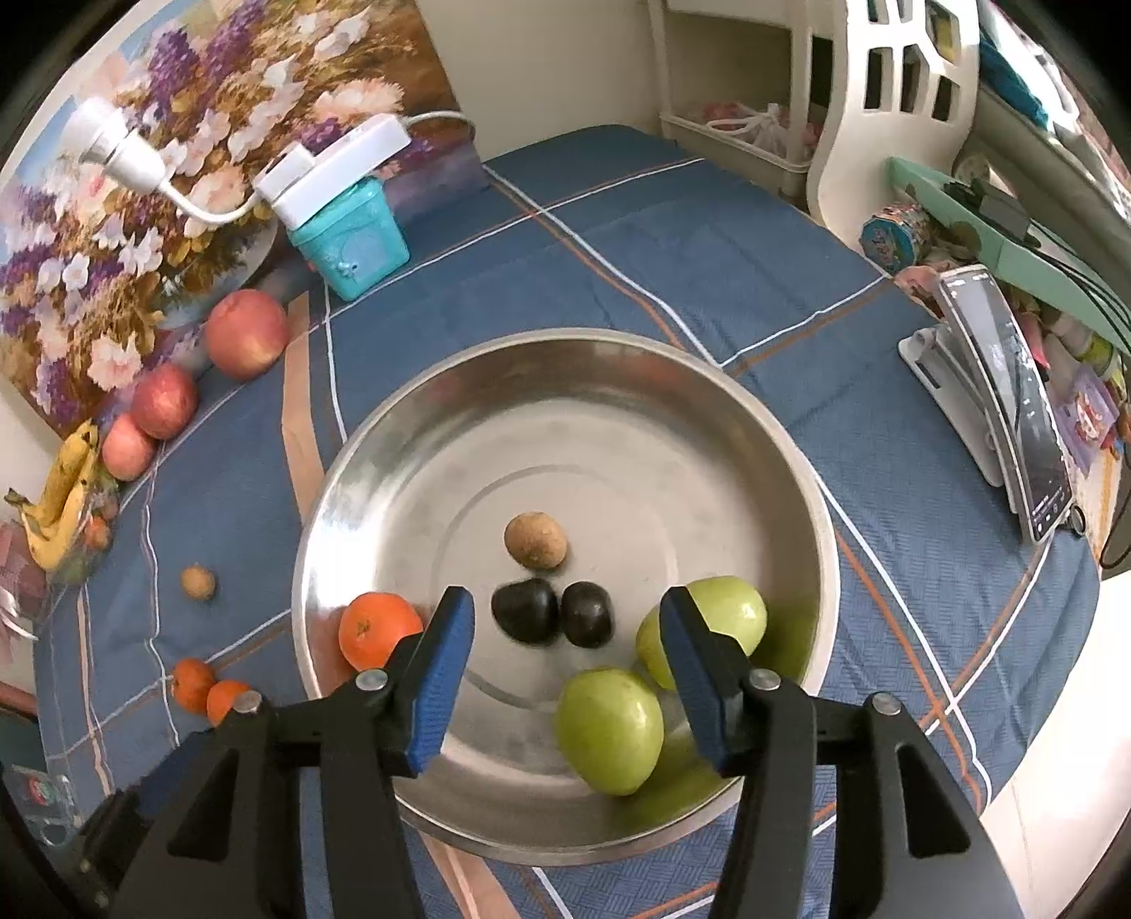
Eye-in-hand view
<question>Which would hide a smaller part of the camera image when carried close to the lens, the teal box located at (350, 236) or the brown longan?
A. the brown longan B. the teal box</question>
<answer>A</answer>
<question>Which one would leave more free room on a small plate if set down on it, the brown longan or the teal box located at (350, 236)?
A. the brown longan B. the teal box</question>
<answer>A</answer>
